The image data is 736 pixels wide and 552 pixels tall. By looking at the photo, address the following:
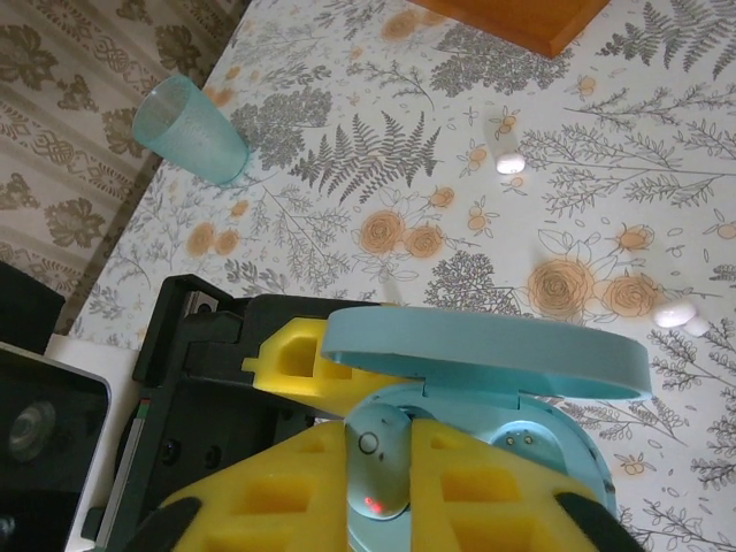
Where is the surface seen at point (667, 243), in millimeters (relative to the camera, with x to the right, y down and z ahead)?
(183, -20, 274)

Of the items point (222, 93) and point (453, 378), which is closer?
point (453, 378)

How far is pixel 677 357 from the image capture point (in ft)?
0.821

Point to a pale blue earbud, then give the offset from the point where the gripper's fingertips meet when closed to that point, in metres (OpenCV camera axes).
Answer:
(385, 459), offset (0.002, -0.001, -0.010)

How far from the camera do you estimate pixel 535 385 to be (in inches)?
3.78

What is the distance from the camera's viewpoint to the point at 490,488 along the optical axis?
0.235 feet

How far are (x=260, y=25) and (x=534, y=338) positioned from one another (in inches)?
25.48

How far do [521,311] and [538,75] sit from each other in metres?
0.200

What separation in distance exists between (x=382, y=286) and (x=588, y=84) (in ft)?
0.724

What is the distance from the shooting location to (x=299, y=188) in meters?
0.440

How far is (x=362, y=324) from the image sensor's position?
0.078m

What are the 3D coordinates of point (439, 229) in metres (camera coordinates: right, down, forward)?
(0.053, -0.036, 0.351)

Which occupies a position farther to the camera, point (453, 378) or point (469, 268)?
point (469, 268)

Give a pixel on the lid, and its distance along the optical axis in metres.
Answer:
(483, 351), 0.067 metres

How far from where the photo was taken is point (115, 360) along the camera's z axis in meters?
0.124

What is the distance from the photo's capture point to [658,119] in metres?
0.305

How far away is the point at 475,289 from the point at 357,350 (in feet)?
0.836

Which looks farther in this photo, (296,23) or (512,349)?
(296,23)

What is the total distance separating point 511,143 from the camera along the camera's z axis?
351mm
